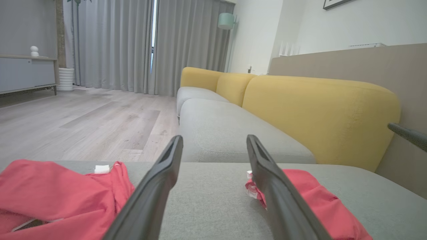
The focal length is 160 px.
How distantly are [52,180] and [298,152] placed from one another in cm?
76.7

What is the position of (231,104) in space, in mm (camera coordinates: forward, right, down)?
(1557, 173, -220)

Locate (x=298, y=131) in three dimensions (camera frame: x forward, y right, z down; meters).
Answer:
(0.893, 0.468, 0.020)

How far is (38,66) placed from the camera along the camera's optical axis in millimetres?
1813

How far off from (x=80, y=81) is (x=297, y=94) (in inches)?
150.34

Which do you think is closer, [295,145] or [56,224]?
[56,224]

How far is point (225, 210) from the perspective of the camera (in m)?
0.27

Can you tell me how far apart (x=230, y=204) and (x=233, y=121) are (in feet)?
2.12

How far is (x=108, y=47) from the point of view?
303.6 cm

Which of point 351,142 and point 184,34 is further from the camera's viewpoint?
point 184,34

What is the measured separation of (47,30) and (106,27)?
919 mm

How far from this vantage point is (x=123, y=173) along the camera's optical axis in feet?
0.99

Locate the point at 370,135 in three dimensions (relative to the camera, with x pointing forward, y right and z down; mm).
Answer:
(668, 665, 33)

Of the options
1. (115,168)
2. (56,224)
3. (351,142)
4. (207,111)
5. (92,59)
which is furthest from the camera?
(92,59)

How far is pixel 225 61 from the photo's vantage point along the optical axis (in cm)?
359.1

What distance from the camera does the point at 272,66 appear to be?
1.82 meters

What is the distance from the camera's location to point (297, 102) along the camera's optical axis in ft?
3.07

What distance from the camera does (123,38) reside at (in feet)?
9.98

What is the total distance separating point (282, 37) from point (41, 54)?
10.802 ft

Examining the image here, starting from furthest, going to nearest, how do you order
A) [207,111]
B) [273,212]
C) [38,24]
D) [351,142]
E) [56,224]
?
[38,24]
[207,111]
[351,142]
[56,224]
[273,212]

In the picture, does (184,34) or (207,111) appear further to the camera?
(184,34)

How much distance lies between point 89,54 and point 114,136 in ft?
8.86

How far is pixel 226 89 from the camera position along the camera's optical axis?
2211 mm
